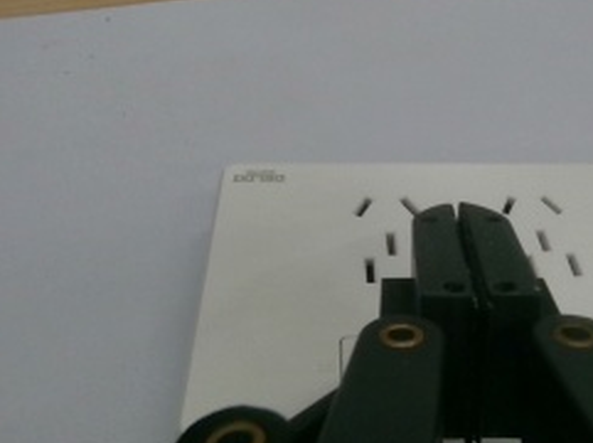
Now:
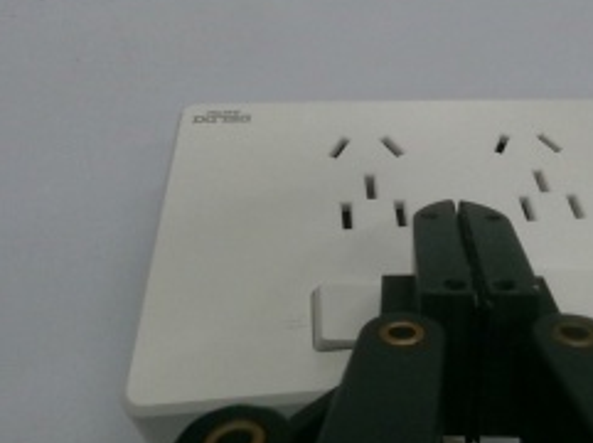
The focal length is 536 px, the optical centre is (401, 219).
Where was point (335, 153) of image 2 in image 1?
[360, 212]
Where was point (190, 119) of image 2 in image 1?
[231, 178]
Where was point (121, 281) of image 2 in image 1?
[165, 322]
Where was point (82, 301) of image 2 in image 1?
[130, 340]
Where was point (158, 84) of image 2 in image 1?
[196, 139]
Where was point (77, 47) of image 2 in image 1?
[123, 102]
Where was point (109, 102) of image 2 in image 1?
[152, 154]
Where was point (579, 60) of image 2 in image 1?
[581, 120]
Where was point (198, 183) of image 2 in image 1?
[238, 237]
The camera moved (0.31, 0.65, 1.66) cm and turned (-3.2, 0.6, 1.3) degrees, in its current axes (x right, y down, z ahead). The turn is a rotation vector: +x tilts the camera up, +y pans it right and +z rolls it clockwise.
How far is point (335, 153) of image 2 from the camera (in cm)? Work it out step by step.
Match in image 1: (360, 212)
Lens distortion: small
With the camera's turn undone = (360, 212) rotated by (3.2, -0.6, -1.3) degrees = (354, 183)
Shift in y = 183 − 153 = 30 px
Pixels from centre = 183 − 219 = -36 px
Depth = (focal length × move down − pixels from centre × move ahead) / shift = (536 × 0.65 − (-36) × 1.66) / 30 = (348.4 − (-59.76)) / 30 = 408.16 / 30 = 13.6 cm
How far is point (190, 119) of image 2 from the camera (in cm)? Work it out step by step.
Match in image 1: (231, 178)
Lens distortion: small
With the camera's turn undone = (231, 178) rotated by (3.2, -0.6, -1.3) degrees = (223, 152)
Shift in x = 223 − 190 = 33 px
Pixels from centre = 223 − 401 = -178 px
Depth = (focal length × move right − pixels from centre × move ahead) / shift = (536 × 0.31 − (-178) × 1.66) / 33 = (166.16 − (-295.48)) / 33 = 461.64 / 33 = 14.0 cm
